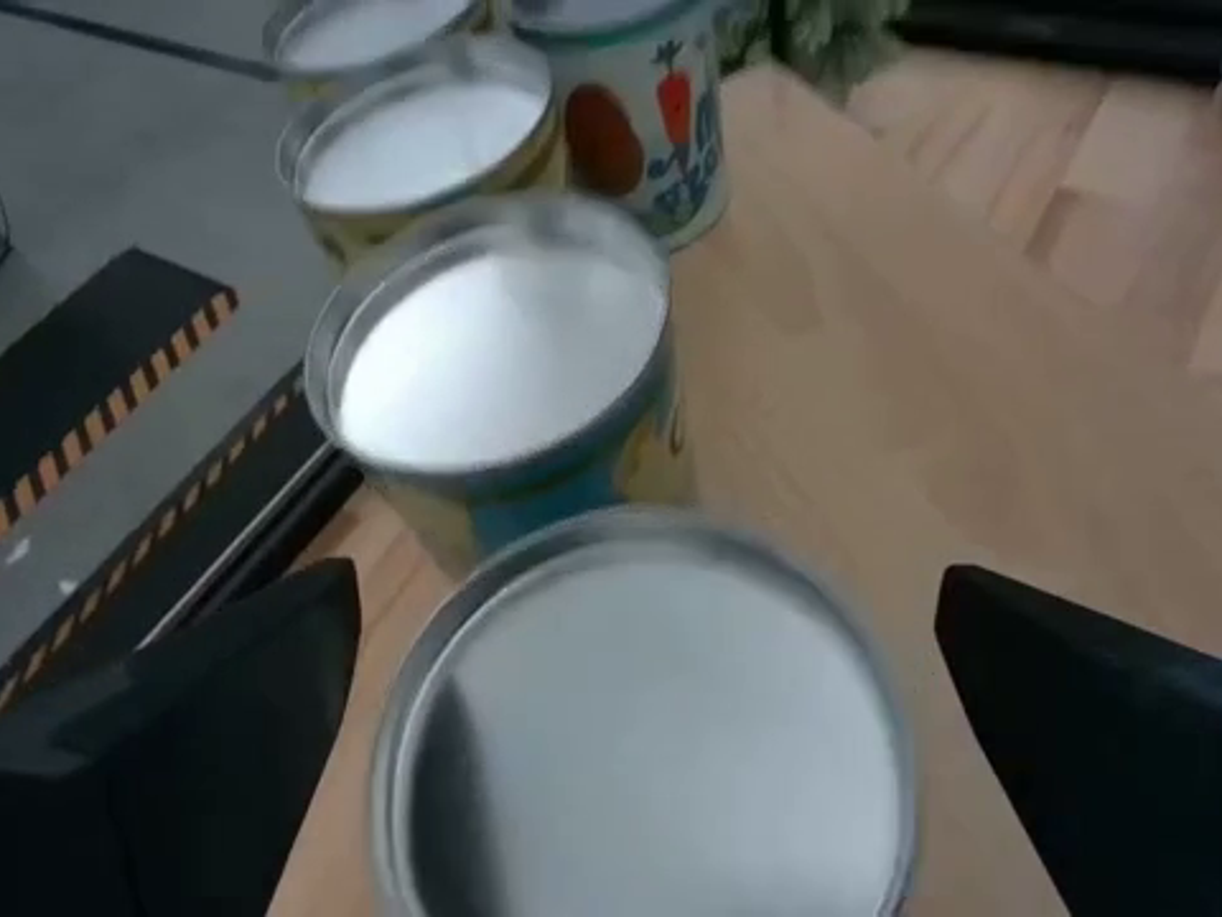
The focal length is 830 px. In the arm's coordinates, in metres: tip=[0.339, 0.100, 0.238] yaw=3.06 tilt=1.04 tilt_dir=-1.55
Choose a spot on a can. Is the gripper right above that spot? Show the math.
Can: at (642, 711)
Where the gripper would land: (672, 619)
Error right in the image: about -0.004 m
Error up in the image: about -0.013 m
Image right, in the arm's axes = (cos(yaw), sin(yaw)) = (cos(3.06), sin(3.06)) = (-0.997, 0.082)
Image up, in the arm's axes = (-sin(yaw), cos(yaw)) = (-0.082, -0.997)
Move = error right * image right + error up * image up = -0.004 * (-0.997, 0.082) + (-0.013) * (-0.082, -0.997) = (0.005, 0.013) m
Goal = tip + move = (0.339, 0.100) + (0.005, 0.013) = (0.344, 0.113) m
Distance to move = sqrt(0.005^2 + 0.013^2) = 0.014 m
Lined up (within 0.02 m)? 0.014 < 0.02, so yes
